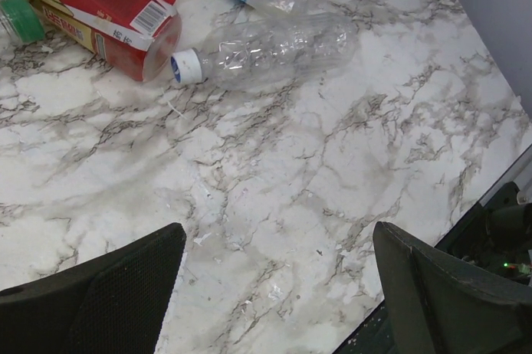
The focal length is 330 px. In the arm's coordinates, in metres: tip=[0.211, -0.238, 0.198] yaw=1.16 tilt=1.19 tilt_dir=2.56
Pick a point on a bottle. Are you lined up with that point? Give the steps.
Bottle: pixel (254, 54)
Where the gripper would land, going straight down: (206, 257)
Error right in the picture ≈ 0.039 m
Error up in the picture ≈ 0.238 m
Picture right, in the arm's axes = (cos(yaw), sin(yaw)) = (cos(1.16), sin(1.16)) = (0.399, 0.917)
Picture up, in the arm's axes = (-sin(yaw), cos(yaw)) = (-0.917, 0.399)
Move = error right × picture right + error up × picture up = 0.039 × (0.399, 0.917) + 0.238 × (-0.917, 0.399) = (-0.203, 0.131) m
New position = tip + move = (0.211, -0.238) + (-0.203, 0.131) = (0.008, -0.107) m
Length of the move = √((-0.203)² + 0.131²) = 0.242 m
Lined up (within 0.02 m)? 0.242 ≥ 0.02, so no
